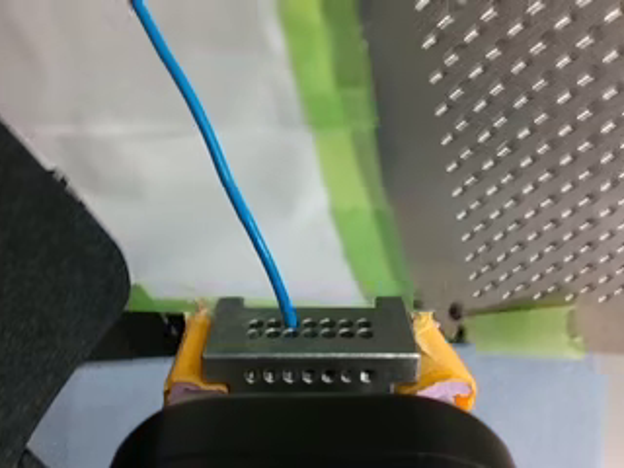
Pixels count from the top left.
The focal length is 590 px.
[request] Let me know the depth of the surface at [548, 240]. I need it in cm.
[reply] 37 centimeters.
[request] Let me know the depth of the surface at [344, 203]. I need it in cm.
[reply] 40 centimeters.
[request] Let me know the depth of the surface at [389, 123]. I need it in cm.
[reply] 34 centimeters.
[request] Let me know the depth of the surface at [164, 238]. I need it in cm.
[reply] 52 centimeters.
[request] Let me know the depth of the surface at [318, 314]. I need it in cm.
[reply] 12 centimeters.
[request] Let me know the depth of the surface at [529, 100]. I need it in cm.
[reply] 30 centimeters.
[request] If you measured straight from the surface at [389, 123] to the surface at [164, 238] with a ruler, what would you get (cm)?
[reply] 26 centimeters.
